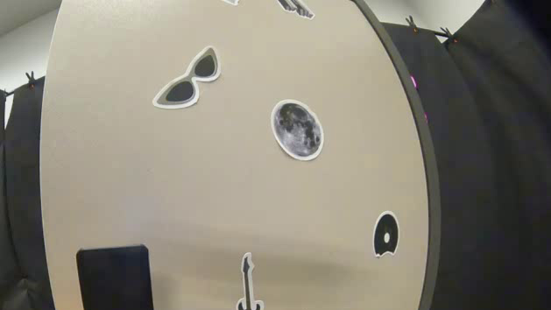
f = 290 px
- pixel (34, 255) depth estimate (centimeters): 68
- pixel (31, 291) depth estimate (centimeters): 62
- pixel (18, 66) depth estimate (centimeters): 102
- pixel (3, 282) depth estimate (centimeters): 54
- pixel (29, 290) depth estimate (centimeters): 62
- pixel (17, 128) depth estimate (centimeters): 82
